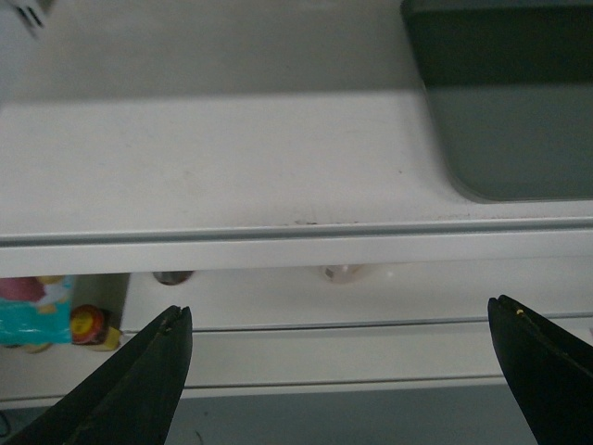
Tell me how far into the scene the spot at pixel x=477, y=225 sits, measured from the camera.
Approximately 25.4 centimeters.
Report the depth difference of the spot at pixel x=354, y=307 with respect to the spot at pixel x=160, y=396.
Around 44.0 centimeters deeper.
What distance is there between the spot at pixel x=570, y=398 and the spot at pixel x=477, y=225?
Just about 19.6 centimeters.
